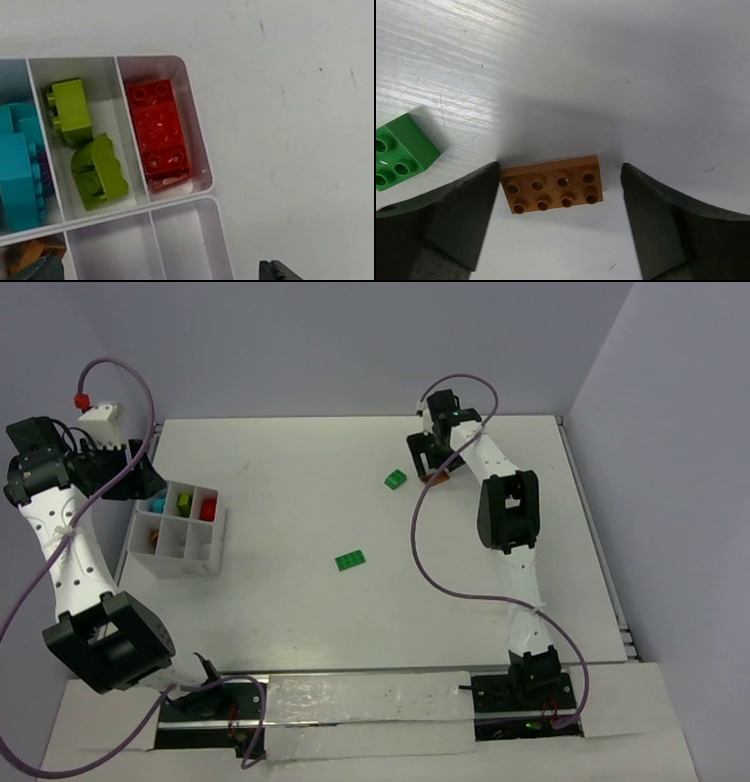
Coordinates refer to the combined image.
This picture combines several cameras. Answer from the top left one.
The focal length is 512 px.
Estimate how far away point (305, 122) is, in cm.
42.2
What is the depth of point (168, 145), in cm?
35.5
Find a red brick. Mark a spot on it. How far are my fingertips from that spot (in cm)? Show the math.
Where the fingertips would meet: at (158, 268), depth ≈ 14.9 cm
Red brick: at (159, 127), depth ≈ 35.4 cm
Ahead = object depth - fingertip depth = 35.4 - 14.9 = 20.5 cm
Right of the fingertips ≈ -0.8 cm
Down from the fingertips ≈ -7.4 cm
Distance = √(ahead² + right² + down²) = √(20.5² + (-0.8)² + (-7.4)²) = 21.8 cm
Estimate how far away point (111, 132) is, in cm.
39.0
